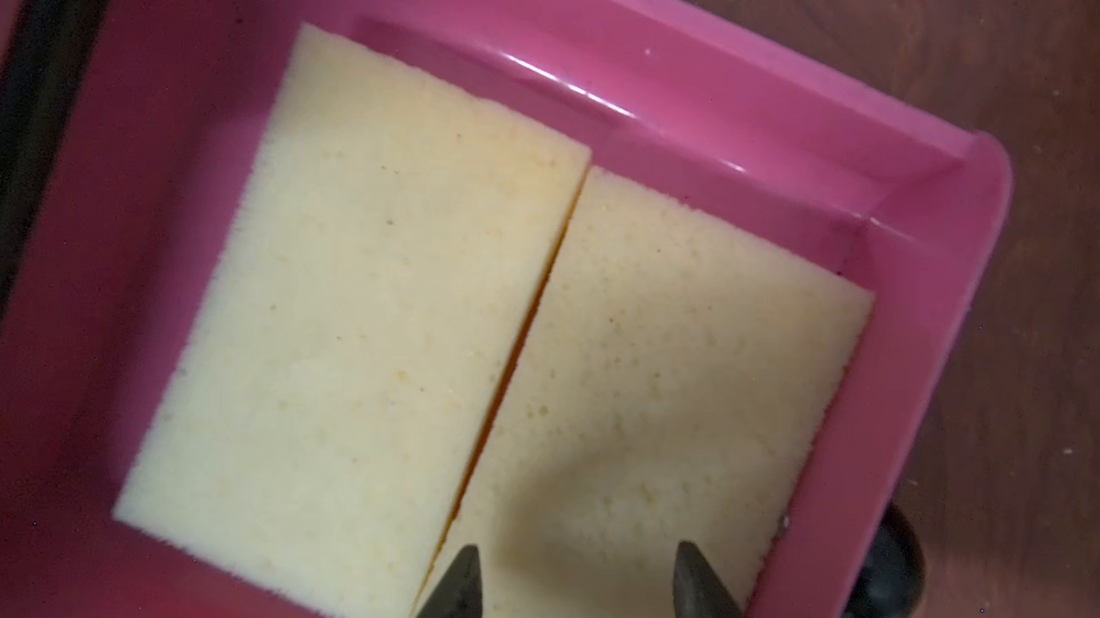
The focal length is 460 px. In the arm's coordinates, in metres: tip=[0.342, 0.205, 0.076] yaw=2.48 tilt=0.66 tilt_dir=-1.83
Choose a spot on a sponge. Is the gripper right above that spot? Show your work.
Sponge: pixel (692, 340)
Going straight down, the gripper lands at: (589, 564)
Error right in the picture ≈ 0.023 m
Error up in the picture ≈ 0.046 m
Picture right, in the arm's axes = (cos(yaw), sin(yaw)) = (cos(2.48), sin(2.48)) = (-0.789, 0.614)
Picture up, in the arm's axes = (-sin(yaw), cos(yaw)) = (-0.614, -0.789)
Move = error right × picture right + error up × picture up = 0.023 × (-0.789, 0.614) + 0.046 × (-0.614, -0.789) = (-0.046, -0.022) m
Target = tip + move = (0.342, 0.205) + (-0.046, -0.022) = (0.296, 0.183) m
Distance to move = √((-0.046)² + (-0.022)²) = 0.051 m
Lined up (within 0.02 m)? 0.051 ≥ 0.02, so no
